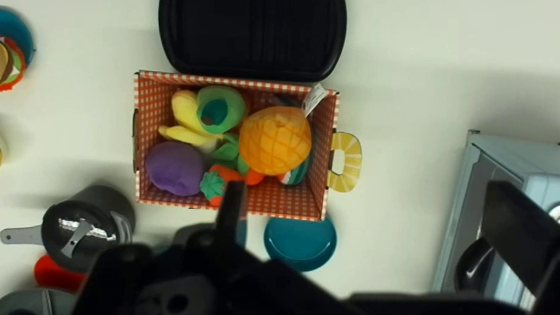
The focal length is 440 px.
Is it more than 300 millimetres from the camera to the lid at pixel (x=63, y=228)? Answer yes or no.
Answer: Yes.
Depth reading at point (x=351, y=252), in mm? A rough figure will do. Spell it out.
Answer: Seven hundred twenty millimetres.
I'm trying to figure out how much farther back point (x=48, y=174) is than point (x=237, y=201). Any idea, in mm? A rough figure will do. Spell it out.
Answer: Five hundred fifty-seven millimetres.
